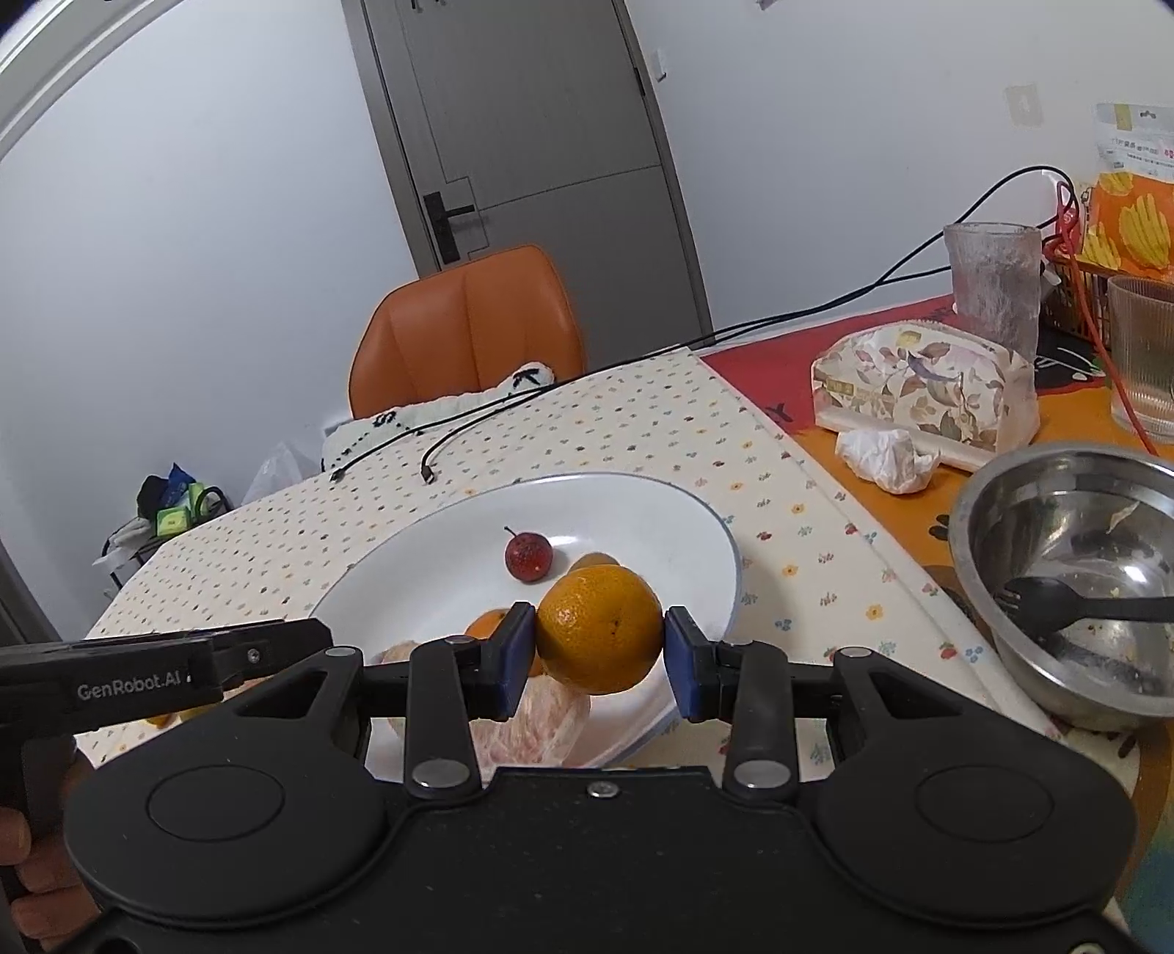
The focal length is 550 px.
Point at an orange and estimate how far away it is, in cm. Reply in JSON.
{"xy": [601, 624], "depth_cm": 12.4}
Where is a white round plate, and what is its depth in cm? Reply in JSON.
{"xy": [438, 574], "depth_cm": 29.1}
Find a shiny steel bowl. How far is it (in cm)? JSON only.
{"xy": [1057, 521], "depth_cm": 16.9}
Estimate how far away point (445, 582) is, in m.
0.290
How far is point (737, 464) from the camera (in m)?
0.342
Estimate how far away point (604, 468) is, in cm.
39.2
